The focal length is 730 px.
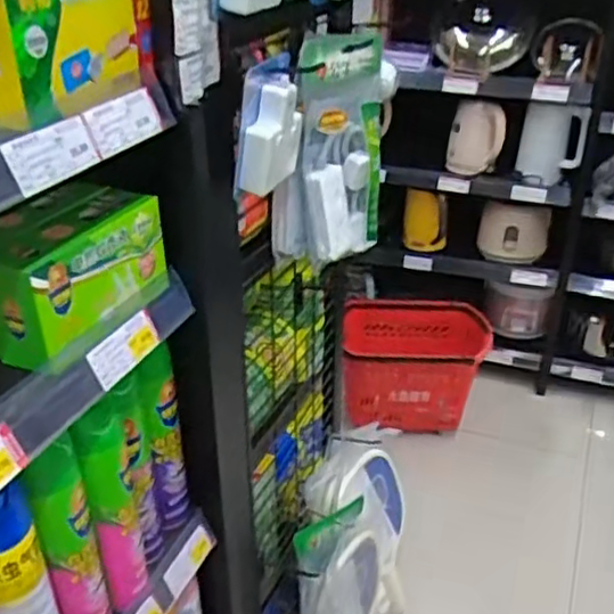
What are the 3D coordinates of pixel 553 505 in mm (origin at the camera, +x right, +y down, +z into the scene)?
(772, 622, 2277)

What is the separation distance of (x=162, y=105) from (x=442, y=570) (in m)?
1.844

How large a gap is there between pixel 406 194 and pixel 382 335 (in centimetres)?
45.3

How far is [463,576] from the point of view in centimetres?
217.7

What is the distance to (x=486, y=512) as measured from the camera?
2.260 metres

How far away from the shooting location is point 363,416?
2.230 metres

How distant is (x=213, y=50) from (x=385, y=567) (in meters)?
1.097

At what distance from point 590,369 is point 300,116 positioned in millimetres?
1876

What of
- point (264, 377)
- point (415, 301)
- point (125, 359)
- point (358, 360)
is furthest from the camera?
point (415, 301)

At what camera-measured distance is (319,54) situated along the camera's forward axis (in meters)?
0.810

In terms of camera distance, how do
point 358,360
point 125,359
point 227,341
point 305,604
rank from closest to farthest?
point 125,359, point 227,341, point 305,604, point 358,360

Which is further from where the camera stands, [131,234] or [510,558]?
[510,558]

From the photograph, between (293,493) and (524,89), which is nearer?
(293,493)

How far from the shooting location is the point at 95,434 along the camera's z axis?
2.334 ft

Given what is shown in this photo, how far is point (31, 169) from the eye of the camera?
538 mm

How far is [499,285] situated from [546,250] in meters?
0.183

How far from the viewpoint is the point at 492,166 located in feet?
7.511

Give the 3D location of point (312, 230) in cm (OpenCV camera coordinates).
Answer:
(0.7, -9.5, 92.8)

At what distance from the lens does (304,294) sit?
3.561ft

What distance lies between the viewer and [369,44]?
0.887 m

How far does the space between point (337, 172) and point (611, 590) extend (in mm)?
1894

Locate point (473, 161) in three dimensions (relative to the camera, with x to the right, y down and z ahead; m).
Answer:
(0.508, -0.443, 2.276)

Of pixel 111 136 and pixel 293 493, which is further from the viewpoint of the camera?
pixel 293 493
